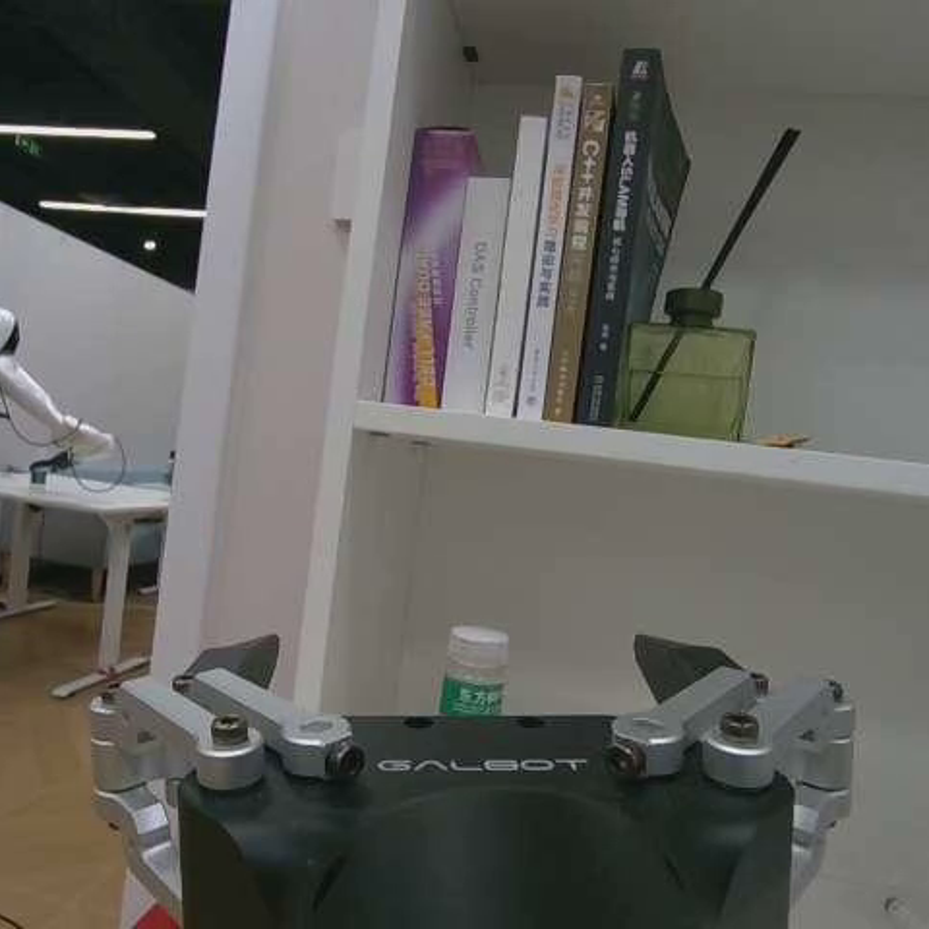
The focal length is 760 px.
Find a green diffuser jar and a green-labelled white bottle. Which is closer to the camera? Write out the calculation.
Green diffuser jar: at (686, 364), depth ≈ 55.2 cm
Green-labelled white bottle: at (475, 672), depth ≈ 49.3 cm
Compare the depths: 49.3 < 55.2
Closer: green-labelled white bottle
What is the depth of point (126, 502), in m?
3.157
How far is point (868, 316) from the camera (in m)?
0.644
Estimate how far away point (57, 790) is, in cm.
213.9
